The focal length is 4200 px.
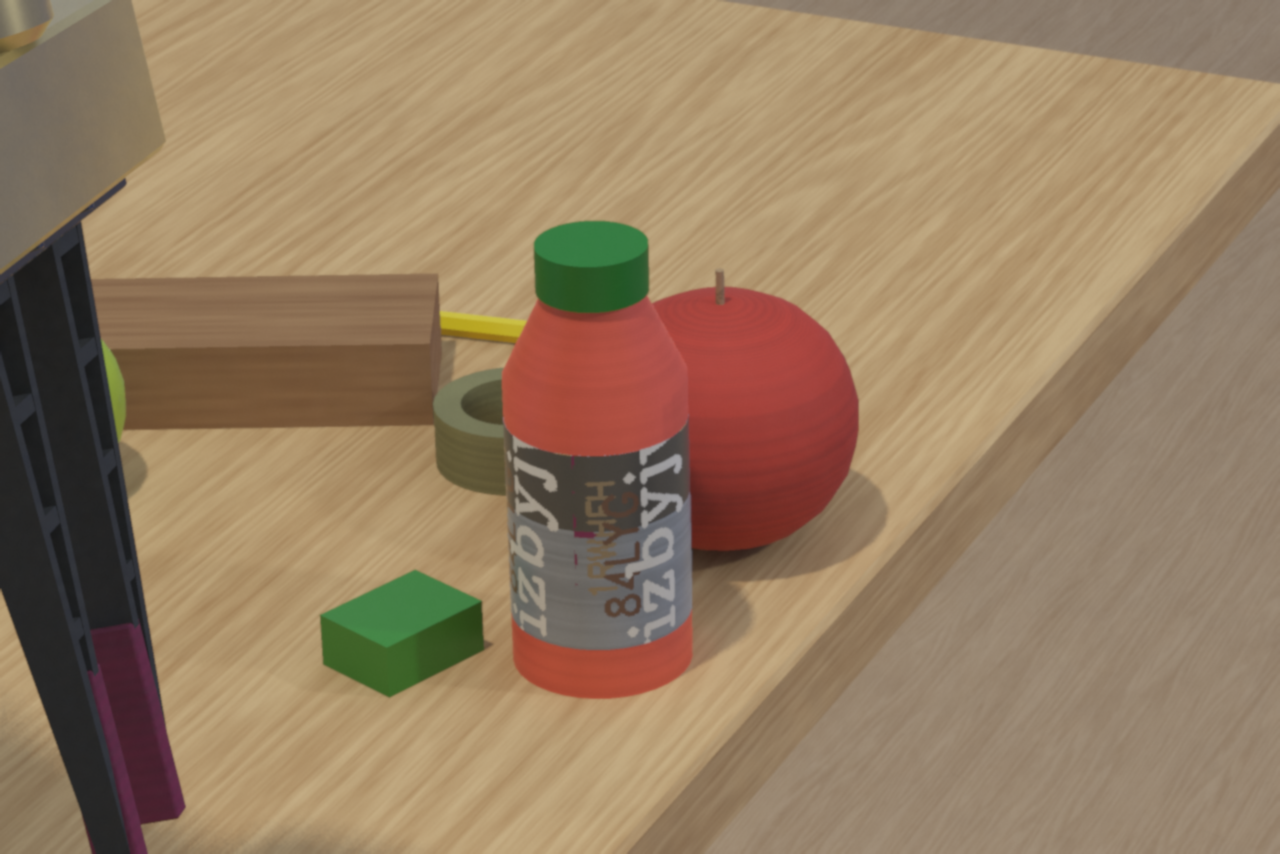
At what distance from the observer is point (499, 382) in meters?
1.255

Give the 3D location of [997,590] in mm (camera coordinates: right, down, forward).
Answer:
(254, 116, 2990)

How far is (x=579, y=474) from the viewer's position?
3.580 ft

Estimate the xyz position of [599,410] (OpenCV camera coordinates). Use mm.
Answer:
(-10, -4, 1083)

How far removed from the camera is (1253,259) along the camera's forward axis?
137.62 inches

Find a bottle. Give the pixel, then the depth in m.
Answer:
(597, 473), 1.091 m

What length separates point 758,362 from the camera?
115.6 cm

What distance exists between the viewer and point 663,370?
1.092m

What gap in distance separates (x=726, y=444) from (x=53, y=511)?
392mm

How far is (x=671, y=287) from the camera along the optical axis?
1358 mm

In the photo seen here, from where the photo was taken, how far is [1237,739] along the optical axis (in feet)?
9.179

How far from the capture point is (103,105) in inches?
32.04

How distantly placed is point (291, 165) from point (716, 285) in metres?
0.323

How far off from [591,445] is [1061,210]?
0.363 metres

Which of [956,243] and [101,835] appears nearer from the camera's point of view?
[101,835]

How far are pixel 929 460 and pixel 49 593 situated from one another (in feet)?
1.650

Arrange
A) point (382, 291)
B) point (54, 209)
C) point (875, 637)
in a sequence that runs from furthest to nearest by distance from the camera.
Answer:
point (382, 291) → point (875, 637) → point (54, 209)

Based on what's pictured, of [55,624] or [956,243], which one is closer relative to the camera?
[55,624]
